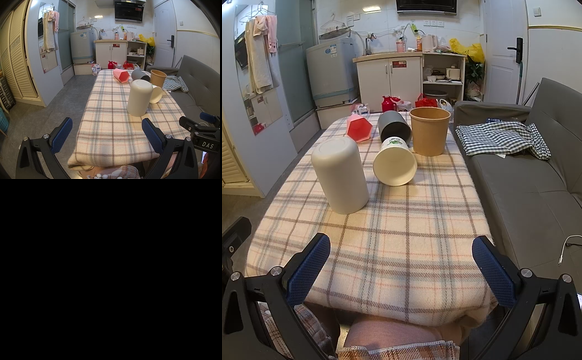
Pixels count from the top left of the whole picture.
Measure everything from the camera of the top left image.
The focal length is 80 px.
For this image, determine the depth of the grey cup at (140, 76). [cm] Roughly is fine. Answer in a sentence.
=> The depth is 38cm.
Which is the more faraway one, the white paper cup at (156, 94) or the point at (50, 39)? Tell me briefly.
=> Probably the point at (50, 39).
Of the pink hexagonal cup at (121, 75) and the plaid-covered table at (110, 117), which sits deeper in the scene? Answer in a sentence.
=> It would be the pink hexagonal cup.
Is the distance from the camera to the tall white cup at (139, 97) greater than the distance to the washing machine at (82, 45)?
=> No
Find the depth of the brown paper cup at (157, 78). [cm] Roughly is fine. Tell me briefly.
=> Roughly 34cm from the viewpoint.
